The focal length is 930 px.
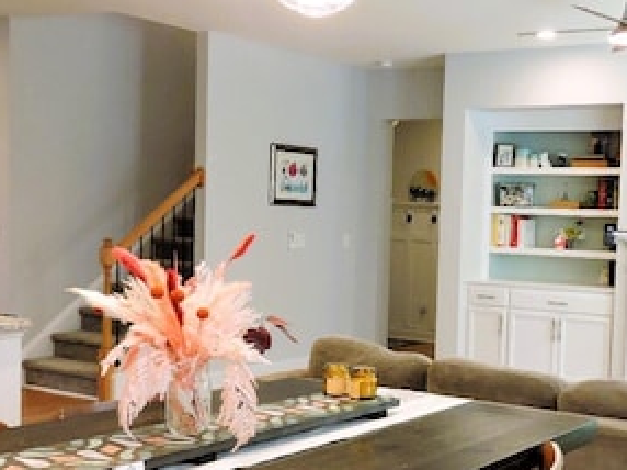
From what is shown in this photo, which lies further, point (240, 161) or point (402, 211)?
point (402, 211)

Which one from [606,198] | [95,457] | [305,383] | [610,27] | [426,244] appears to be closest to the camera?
[95,457]

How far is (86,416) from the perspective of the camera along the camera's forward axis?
7.93 ft

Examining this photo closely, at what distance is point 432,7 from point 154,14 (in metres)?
1.95

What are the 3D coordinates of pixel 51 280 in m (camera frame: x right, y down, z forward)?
(-1.99, 0.36, 7.64)

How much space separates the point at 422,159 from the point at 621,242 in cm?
368

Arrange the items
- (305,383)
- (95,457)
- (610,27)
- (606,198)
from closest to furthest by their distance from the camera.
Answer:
(95,457)
(305,383)
(610,27)
(606,198)

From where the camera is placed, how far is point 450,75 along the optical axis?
7558 mm

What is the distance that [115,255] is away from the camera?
2.11 meters

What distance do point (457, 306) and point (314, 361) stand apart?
147 inches

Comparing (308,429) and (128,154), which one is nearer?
(308,429)

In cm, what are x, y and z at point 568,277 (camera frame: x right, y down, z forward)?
(211, 35, 755)

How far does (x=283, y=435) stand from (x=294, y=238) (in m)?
5.73

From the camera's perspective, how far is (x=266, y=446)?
2.15 metres

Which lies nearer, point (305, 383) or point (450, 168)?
point (305, 383)

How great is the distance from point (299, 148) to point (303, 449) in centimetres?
593

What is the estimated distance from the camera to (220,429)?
2192 mm

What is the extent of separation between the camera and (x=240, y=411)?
2.01m

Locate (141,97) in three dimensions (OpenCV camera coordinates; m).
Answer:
(-1.41, -1.14, 8.26)

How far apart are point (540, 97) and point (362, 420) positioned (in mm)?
5122

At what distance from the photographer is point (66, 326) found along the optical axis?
7804 mm

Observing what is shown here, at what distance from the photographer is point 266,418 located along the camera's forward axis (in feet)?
7.61

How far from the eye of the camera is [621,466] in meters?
3.09
